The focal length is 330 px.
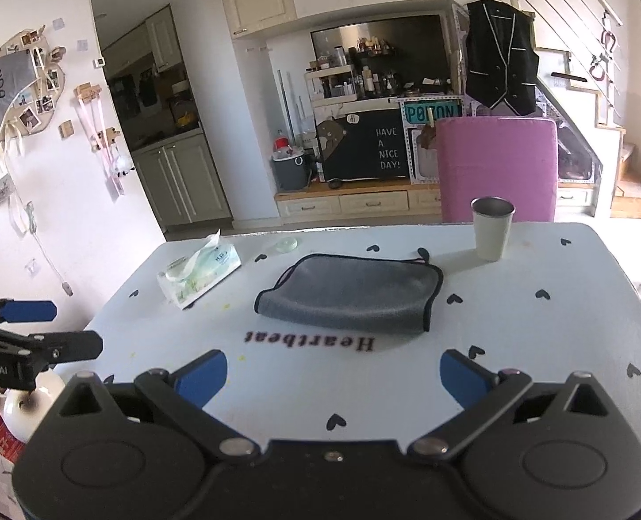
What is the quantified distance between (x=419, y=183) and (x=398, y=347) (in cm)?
190.3

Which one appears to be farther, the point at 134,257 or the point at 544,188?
the point at 544,188

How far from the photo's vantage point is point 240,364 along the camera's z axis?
0.499m

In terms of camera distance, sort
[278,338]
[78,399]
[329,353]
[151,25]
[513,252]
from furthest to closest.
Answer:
[151,25] > [513,252] > [278,338] > [329,353] > [78,399]

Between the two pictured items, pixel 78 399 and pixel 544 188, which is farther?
pixel 544 188

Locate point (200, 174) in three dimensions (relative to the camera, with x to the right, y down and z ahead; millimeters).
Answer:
(-1002, -714, 2560)

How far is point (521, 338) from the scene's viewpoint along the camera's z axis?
16.16 inches

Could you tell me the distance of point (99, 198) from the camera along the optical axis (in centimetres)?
113.0

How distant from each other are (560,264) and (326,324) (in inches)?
18.06

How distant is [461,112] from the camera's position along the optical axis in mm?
1789

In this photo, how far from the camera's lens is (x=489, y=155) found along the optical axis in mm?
1652

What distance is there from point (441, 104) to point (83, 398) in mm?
2161

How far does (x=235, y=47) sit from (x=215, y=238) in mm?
1888

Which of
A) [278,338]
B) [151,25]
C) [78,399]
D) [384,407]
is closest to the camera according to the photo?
[78,399]

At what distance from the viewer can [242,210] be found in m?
2.658

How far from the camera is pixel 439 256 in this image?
2.038 ft

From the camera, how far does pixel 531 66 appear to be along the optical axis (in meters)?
1.394

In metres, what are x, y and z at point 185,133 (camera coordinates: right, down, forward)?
(-1.091, -1.020, 2.360)

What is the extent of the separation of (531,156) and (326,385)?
185.8cm

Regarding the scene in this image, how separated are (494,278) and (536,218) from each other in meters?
1.629

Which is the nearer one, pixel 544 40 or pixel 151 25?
pixel 544 40

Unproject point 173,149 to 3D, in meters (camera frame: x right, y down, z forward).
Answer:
(-1.244, -0.933, 2.480)

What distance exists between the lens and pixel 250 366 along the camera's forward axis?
0.492m
